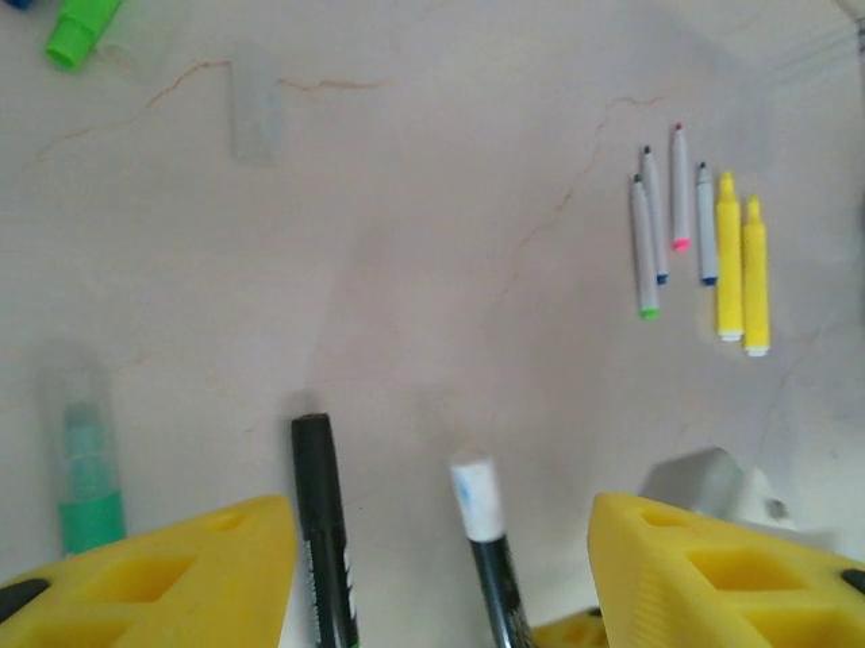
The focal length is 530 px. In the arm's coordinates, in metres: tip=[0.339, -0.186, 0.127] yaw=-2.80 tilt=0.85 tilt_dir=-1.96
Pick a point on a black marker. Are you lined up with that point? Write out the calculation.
Black marker: at (316, 475)
Spot straight below the gripper: (248, 465)
Gap right in the picture ≈ 0.019 m
Gap up in the picture ≈ -0.004 m
Picture right, in the arm's axes = (cos(yaw), sin(yaw)) = (cos(-2.80), sin(-2.80)) = (-0.942, -0.335)
Picture up, in the arm's axes = (-sin(yaw), cos(yaw)) = (0.335, -0.942)
Move = gap right × picture right + gap up × picture up = 0.019 × (-0.942, -0.335) + (-0.004) × (0.335, -0.942) = (-0.019, -0.003) m
Target = tip + move = (0.339, -0.186) + (-0.019, -0.003) = (0.320, -0.189) m
Length of the move = √((-0.019)² + (-0.003)²) = 0.019 m
Lined up (within 0.02 m)? 0.019 < 0.02, so yes
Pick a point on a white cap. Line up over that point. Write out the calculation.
White cap: at (473, 469)
Spot straight below the gripper: (248, 465)
Gap right in the picture ≈ 0.070 m
Gap up in the picture ≈ -0.004 m
Picture right, in the arm's axes = (cos(yaw), sin(yaw)) = (cos(-2.80), sin(-2.80)) = (-0.942, -0.335)
Picture up, in the arm's axes = (-sin(yaw), cos(yaw)) = (0.335, -0.942)
Move = gap right × picture right + gap up × picture up = 0.070 × (-0.942, -0.335) + (-0.004) × (0.335, -0.942) = (-0.067, -0.020) m
Target = tip + move = (0.339, -0.186) + (-0.067, -0.020) = (0.272, -0.206) m
Length of the move = √((-0.067)² + (-0.020)²) = 0.070 m
Lined up before moving (within 0.02 m)? 0.070 ≥ 0.02, so no
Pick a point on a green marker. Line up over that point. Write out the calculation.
Green marker: at (83, 20)
Spot straight below the gripper: (248, 465)
Gap right in the picture ≈ -0.058 m
Gap up in the picture ≈ 0.132 m
Picture right, in the arm's axes = (cos(yaw), sin(yaw)) = (cos(-2.80), sin(-2.80)) = (-0.942, -0.335)
Picture up, in the arm's axes = (-sin(yaw), cos(yaw)) = (0.335, -0.942)
Move = gap right × picture right + gap up × picture up = -0.058 × (-0.942, -0.335) + 0.132 × (0.335, -0.942) = (0.099, -0.105) m
Target = tip + move = (0.339, -0.186) + (0.099, -0.105) = (0.438, -0.291) m
Length of the move = √(0.099² + (-0.105)²) = 0.144 m
Lined up before moving (within 0.02 m)? 0.144 ≥ 0.02, so no
